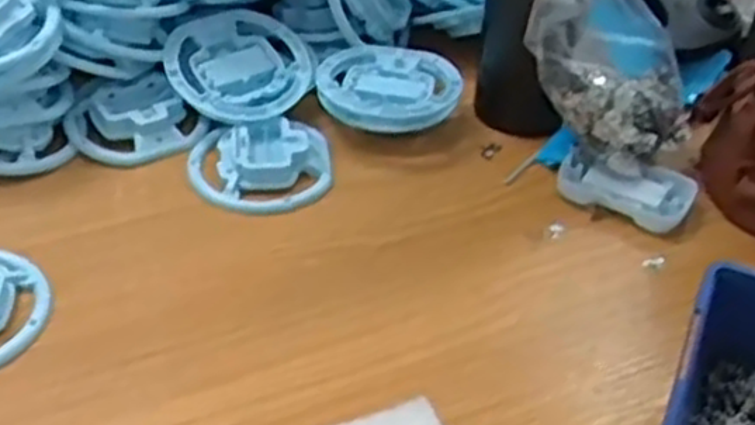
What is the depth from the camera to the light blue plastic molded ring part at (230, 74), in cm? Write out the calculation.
Edge pixels: (163, 67), (315, 67)
Actual span across the view ~ 11.4 cm
Apparent span = 315 - 163 = 152 px
Focal length ~ 930 px
Depth = focal length * actual span / apparent span = 930 * 11.4 / 152 = 69.8 cm
